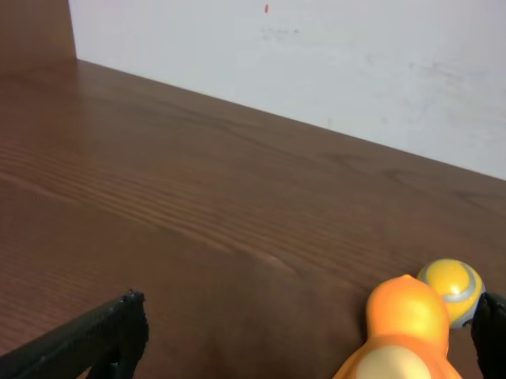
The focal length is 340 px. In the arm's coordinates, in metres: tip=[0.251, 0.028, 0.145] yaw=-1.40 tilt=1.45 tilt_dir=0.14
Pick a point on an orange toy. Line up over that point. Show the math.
Orange toy: pixel (403, 332)
Spot straight below the gripper: below the picture
Offset right in the picture: about 0.095 m
Offset up in the picture: about 0.082 m
Picture right, in the arm's axes = (cos(yaw), sin(yaw)) = (cos(-1.40), sin(-1.40)) = (0.170, -0.985)
Picture up, in the arm's axes = (-sin(yaw), cos(yaw)) = (0.985, 0.170)
Move = offset right * picture right + offset up * picture up = 0.095 * (0.170, -0.985) + 0.082 * (0.985, 0.170) = (0.097, -0.080) m
Goal = tip + move = (0.251, 0.028) + (0.097, -0.080) = (0.348, -0.052) m
Length of the move = sqrt(0.097^2 + (-0.080)^2) = 0.126 m
Already lined up (within 0.02 m)? 0.126 >= 0.02, so no
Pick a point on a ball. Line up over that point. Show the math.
Ball: pixel (455, 284)
Spot straight below the gripper: below the picture
Offset right in the picture: about 0.151 m
Offset up in the picture: about 0.129 m
Picture right, in the arm's axes = (cos(yaw), sin(yaw)) = (cos(-1.40), sin(-1.40)) = (0.170, -0.985)
Picture up, in the arm's axes = (-sin(yaw), cos(yaw)) = (0.985, 0.170)
Move = offset right * picture right + offset up * picture up = 0.151 * (0.170, -0.985) + 0.129 * (0.985, 0.170) = (0.153, -0.127) m
Goal = tip + move = (0.251, 0.028) + (0.153, -0.127) = (0.404, -0.099) m
Length of the move = sqrt(0.153^2 + (-0.127)^2) = 0.199 m
Already lined up (within 0.02 m)? 0.199 >= 0.02, so no
